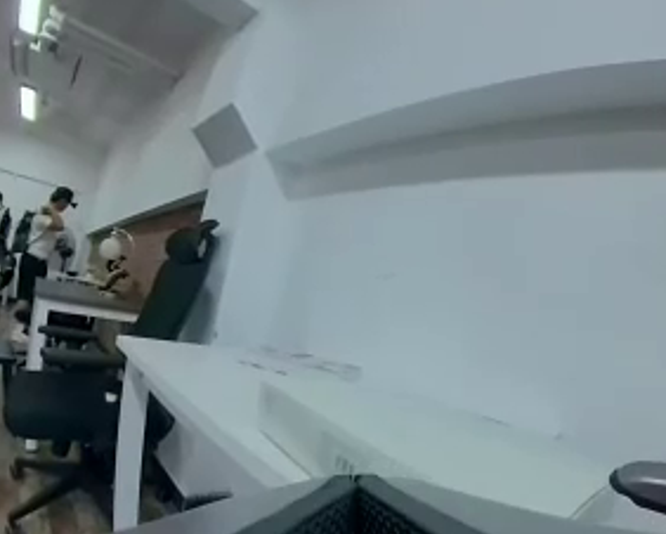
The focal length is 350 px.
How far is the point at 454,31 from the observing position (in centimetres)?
84.1

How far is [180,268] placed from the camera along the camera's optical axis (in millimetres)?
1361

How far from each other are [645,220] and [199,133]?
5.390 feet

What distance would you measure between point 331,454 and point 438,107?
867 millimetres

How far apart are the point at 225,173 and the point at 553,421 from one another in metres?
1.486

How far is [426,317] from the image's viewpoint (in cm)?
90.2

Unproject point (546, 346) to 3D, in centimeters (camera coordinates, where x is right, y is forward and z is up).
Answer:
(45.5, 67.5, -16.4)

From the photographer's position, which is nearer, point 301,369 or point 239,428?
point 239,428

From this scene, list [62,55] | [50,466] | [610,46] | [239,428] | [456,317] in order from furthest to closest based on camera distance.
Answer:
[62,55]
[50,466]
[456,317]
[610,46]
[239,428]

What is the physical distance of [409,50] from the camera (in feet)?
3.086

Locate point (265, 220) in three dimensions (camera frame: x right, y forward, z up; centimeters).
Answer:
(-26.4, 139.4, 18.2)

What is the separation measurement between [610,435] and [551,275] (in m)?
0.357

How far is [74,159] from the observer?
5053 mm

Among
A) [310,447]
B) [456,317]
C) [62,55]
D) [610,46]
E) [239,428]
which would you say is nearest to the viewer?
[310,447]

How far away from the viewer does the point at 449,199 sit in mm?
925

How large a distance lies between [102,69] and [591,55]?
4.303m

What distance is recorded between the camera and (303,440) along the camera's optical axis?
312 millimetres

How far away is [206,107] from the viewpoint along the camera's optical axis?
59.07 inches

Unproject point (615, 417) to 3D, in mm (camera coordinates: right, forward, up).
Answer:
(550, 543, -285)

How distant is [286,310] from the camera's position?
1.319m

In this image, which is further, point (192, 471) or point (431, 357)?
point (192, 471)

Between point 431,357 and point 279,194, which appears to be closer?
point 431,357

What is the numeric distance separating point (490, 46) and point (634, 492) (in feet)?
3.034
